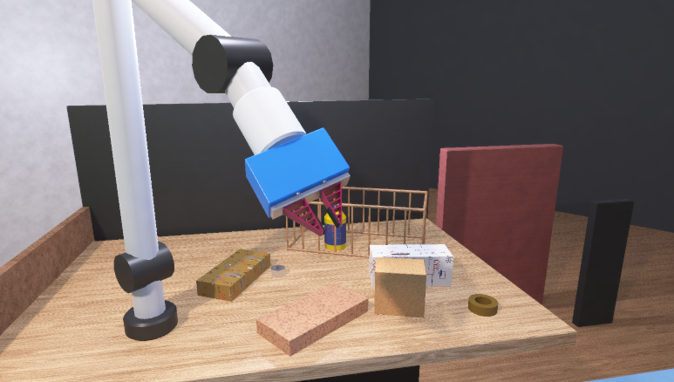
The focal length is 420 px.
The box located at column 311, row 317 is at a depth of 0.761m.
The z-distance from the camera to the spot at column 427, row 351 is 0.722m.
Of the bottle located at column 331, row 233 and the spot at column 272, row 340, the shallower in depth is the spot at column 272, row 340.
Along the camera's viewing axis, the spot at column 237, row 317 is 0.815m out.
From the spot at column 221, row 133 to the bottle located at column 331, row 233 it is 0.447m.
